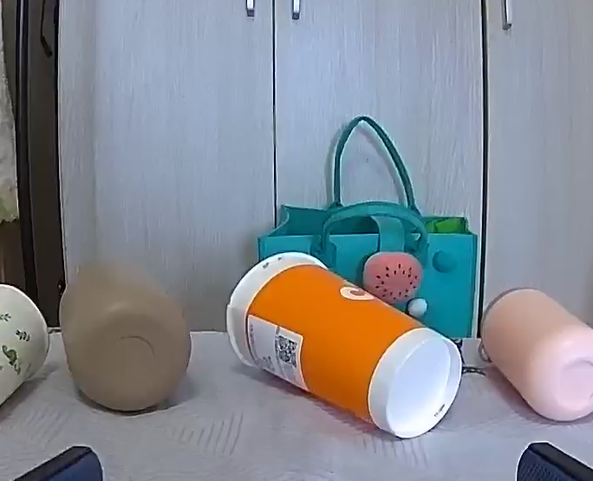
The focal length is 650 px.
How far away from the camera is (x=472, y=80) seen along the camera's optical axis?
1.034 meters

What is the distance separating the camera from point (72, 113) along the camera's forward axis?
99.4 centimetres

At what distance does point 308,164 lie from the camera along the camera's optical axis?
3.390ft

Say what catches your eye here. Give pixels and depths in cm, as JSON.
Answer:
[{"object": "teal felt bag", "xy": [452, 290], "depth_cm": 86.4}, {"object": "tan cup", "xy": [125, 338], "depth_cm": 35.1}, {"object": "grey wardrobe", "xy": [350, 4], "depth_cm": 100.3}, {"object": "pink cup", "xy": [550, 352], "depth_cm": 34.4}]

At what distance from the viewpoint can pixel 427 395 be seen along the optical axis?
0.337m

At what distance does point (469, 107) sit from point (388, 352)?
804mm

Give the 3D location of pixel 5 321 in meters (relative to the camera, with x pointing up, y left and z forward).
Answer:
(-0.046, 0.174, 0.356)

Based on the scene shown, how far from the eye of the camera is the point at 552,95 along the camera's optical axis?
3.442 feet

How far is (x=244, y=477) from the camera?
286mm

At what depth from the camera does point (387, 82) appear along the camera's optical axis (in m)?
1.024

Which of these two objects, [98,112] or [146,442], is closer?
[146,442]

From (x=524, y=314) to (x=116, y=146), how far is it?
0.780 m

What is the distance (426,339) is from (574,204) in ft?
2.870

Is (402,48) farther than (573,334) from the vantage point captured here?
Yes

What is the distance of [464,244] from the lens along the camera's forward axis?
848 millimetres

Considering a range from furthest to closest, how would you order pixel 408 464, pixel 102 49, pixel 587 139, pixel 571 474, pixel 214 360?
pixel 587 139
pixel 102 49
pixel 214 360
pixel 408 464
pixel 571 474

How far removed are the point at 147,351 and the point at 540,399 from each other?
0.228m

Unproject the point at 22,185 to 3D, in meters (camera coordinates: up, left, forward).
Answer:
(0.082, 0.374, 0.829)
